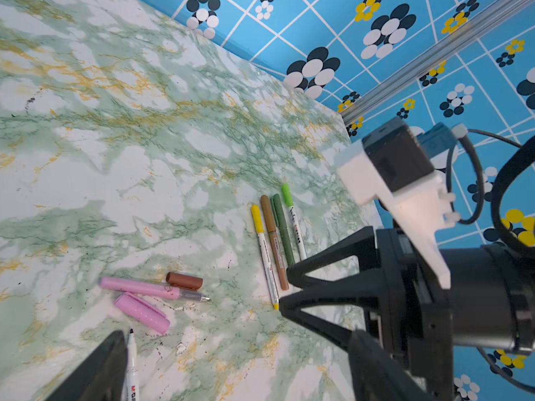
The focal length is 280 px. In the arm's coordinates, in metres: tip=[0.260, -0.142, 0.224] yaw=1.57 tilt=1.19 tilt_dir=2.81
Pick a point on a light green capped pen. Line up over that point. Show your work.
Light green capped pen: pixel (294, 222)
Where the gripper would land: (66, 375)
Offset right in the image ≈ 0.295 m
Offset up in the image ≈ 0.216 m
Image right, in the arm's axes = (cos(yaw), sin(yaw)) = (cos(1.57), sin(1.57)) = (0.001, 1.000)
Image up, in the arm's axes = (-sin(yaw), cos(yaw)) = (-1.000, 0.001)
Move = offset right × image right + offset up × image up = 0.295 × (0.001, 1.000) + 0.216 × (-1.000, 0.001) = (-0.216, 0.295) m
New position = tip + move = (0.260, -0.142) + (-0.216, 0.295) = (0.044, 0.153) m
Length of the move = √((-0.216)² + 0.295²) = 0.366 m
Lined up to begin with (within 0.02 m)? 0.366 ≥ 0.02, so no
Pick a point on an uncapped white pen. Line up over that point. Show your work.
Uncapped white pen: pixel (133, 385)
Where the gripper would land: (66, 375)
Offset right in the image ≈ 0.054 m
Offset up in the image ≈ -0.006 m
Image right, in the arm's axes = (cos(yaw), sin(yaw)) = (cos(1.57), sin(1.57)) = (0.001, 1.000)
Image up, in the arm's axes = (-sin(yaw), cos(yaw)) = (-1.000, 0.001)
Move = offset right × image right + offset up × image up = 0.054 × (0.001, 1.000) + (-0.006) × (-1.000, 0.001) = (0.006, 0.054) m
New position = tip + move = (0.260, -0.142) + (0.006, 0.054) = (0.266, -0.088) m
Length of the move = √(0.006² + 0.054²) = 0.054 m
Lined up to begin with (within 0.02 m)? 0.054 ≥ 0.02, so no
